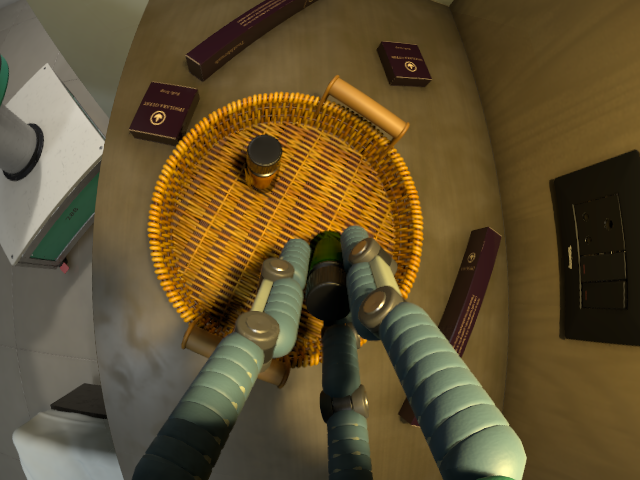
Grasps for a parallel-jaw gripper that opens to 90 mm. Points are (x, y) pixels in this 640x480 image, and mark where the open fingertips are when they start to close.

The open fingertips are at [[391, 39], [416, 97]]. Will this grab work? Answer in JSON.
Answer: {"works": true}

